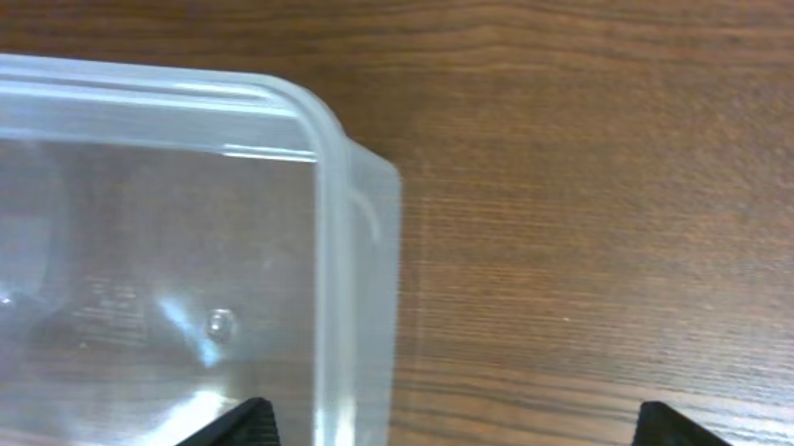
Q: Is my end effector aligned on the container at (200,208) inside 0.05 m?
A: no
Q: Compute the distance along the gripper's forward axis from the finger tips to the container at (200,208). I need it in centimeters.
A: 13.4
